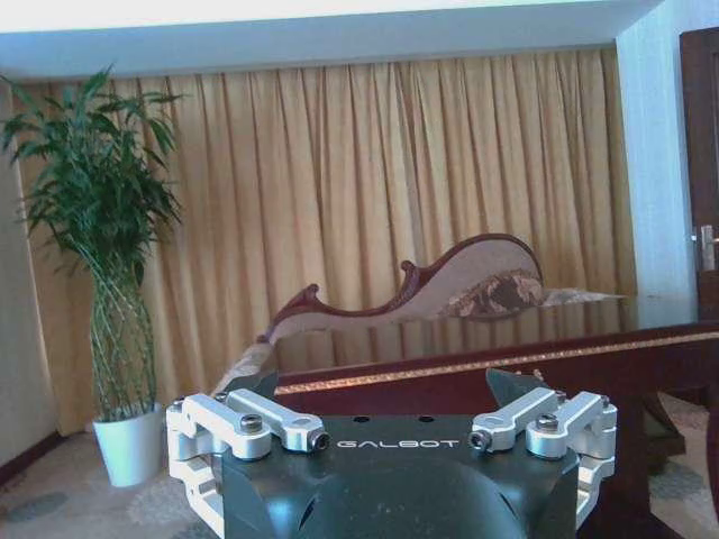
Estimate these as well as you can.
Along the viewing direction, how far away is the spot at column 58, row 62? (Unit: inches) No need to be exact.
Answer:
About 97 inches.
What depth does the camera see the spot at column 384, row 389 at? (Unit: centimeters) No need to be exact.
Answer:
Somewhere near 96 centimeters.
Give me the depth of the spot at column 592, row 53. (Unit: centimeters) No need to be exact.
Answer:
I'd estimate 325 centimeters.
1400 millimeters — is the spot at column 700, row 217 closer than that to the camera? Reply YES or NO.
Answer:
NO.
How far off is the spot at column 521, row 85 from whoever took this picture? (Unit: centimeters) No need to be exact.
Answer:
Somewhere near 320 centimeters.
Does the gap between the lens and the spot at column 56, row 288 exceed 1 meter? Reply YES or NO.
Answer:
YES.
